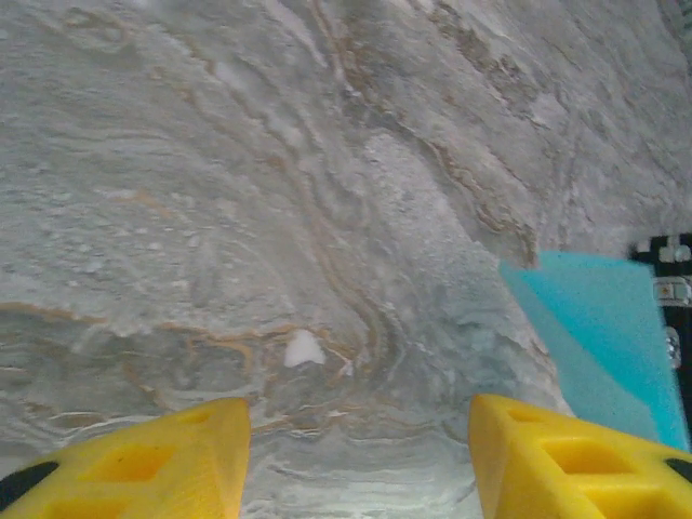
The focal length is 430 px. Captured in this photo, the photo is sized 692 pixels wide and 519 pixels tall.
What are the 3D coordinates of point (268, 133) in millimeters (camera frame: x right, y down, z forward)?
(-40, -61, 204)

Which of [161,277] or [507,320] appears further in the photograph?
[507,320]

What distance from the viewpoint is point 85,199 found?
15.9 centimetres

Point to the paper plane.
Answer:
[606, 335]

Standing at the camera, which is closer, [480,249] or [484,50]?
[480,249]

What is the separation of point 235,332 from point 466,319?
0.498 feet

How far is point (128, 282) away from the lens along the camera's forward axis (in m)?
0.165

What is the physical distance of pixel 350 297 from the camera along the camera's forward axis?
22.3 centimetres

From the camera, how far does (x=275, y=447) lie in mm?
193

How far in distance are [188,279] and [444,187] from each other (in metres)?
0.168

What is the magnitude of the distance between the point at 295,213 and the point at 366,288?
0.056 meters

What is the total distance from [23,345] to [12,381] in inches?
0.47

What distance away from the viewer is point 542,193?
336 mm

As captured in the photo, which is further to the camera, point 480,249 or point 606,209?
point 606,209

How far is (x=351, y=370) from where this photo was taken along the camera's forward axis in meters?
0.220

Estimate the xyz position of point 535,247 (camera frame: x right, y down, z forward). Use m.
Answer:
(0.141, -0.010, 0.323)

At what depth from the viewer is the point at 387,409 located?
23.1 cm

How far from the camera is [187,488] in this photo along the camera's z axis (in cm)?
6.3
